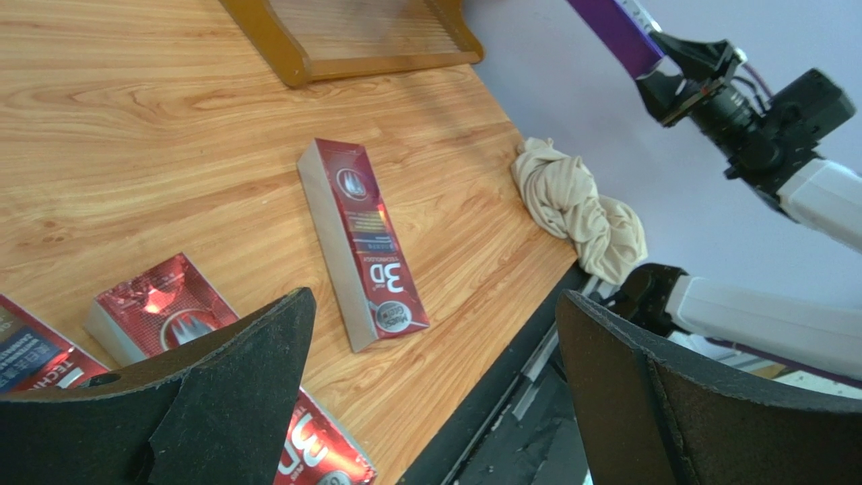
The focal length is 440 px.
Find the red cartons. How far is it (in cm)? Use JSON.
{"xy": [362, 242], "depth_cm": 37.5}
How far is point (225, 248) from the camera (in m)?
0.34
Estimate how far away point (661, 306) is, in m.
0.50
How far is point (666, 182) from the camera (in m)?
0.75
